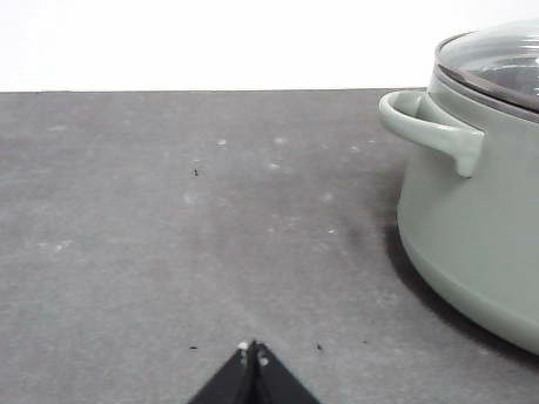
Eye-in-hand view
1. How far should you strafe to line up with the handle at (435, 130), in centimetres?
Close to 9.1 cm right.
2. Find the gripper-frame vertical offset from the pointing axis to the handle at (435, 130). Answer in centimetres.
It's 3.6 cm up.
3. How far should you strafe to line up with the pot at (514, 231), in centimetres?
Close to 12.8 cm right.
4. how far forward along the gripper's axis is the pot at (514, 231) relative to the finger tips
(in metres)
0.135 m ahead.
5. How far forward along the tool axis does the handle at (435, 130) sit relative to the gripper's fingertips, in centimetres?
15.8 cm more.
